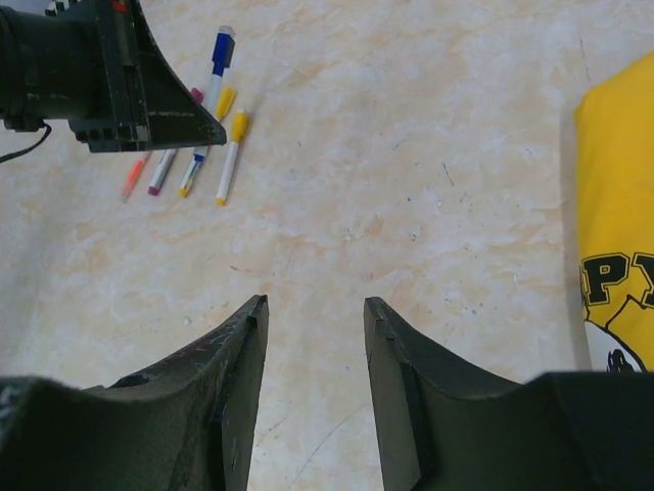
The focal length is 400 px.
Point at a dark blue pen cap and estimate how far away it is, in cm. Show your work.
Pixel: (223, 50)
Opposite edges: (218, 73), (229, 27)
Size in pixels = √((229 − 218)² + (73 − 27)²) = 47 px
True size ≈ 3.9 cm
Depth = focal length × true size ÷ size in pixels = 400 × 3.9 ÷ 47 = 33.2 cm
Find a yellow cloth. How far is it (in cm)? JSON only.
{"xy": [614, 117], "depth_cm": 26.6}
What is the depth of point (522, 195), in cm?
31.5
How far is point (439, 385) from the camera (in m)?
0.07
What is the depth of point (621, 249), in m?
0.24
